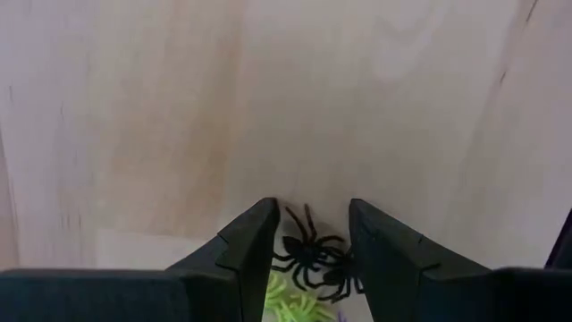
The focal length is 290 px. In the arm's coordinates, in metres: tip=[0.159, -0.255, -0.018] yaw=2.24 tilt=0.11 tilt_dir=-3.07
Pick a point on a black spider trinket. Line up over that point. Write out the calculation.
Black spider trinket: at (312, 255)
Going straight down, the gripper lands at: (314, 213)
Gap right in the picture ≈ -0.002 m
Gap up in the picture ≈ -0.017 m
Picture right, in the arm's axes = (cos(yaw), sin(yaw)) = (cos(2.24), sin(2.24)) = (-0.620, 0.784)
Picture up, in the arm's axes = (-sin(yaw), cos(yaw)) = (-0.784, -0.620)
Move = gap right × picture right + gap up × picture up = -0.002 × (-0.620, 0.784) + (-0.017) × (-0.784, -0.620) = (0.015, 0.009) m
Goal = tip + move = (0.159, -0.255) + (0.015, 0.009) = (0.174, -0.246) m
Distance to move = √(0.015² + 0.009²) = 0.017 m
Lined up already (within 0.02 m)? 0.017 < 0.02, so yes
